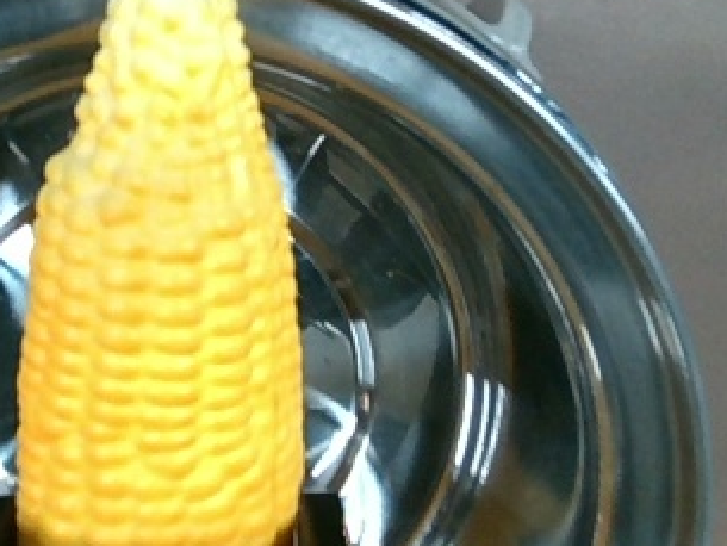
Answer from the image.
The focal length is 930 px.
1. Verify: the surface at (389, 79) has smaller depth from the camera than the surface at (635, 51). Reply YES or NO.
YES
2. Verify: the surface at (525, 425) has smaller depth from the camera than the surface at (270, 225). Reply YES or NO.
NO
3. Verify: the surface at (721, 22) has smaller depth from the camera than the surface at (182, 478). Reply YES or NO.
NO
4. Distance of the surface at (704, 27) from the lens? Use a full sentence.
The surface at (704, 27) sits 32.4 cm from the camera.
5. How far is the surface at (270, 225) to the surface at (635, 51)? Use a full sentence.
The surface at (270, 225) and the surface at (635, 51) are 21.9 cm apart.
